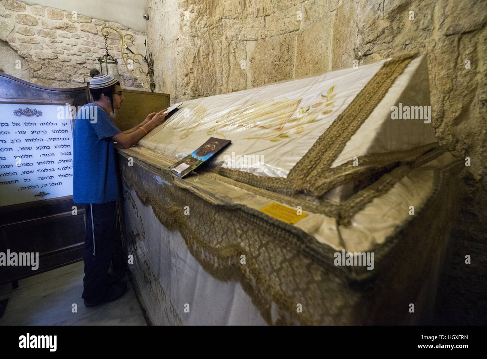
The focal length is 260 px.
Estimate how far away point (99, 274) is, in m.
1.73
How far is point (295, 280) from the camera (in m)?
0.67
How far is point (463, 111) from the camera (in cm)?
120.1
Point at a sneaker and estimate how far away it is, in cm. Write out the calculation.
Position in the image: (110, 295)
Edges: (87, 306), (126, 286)
Size in the image = sqrt((126 - 87)^2 + (306 - 286)^2) = 44 px
Actual size ≈ 30.7 cm
Depth = focal length * actual size / size in the image = 260 * 30.7 / 44 = 181.4 cm
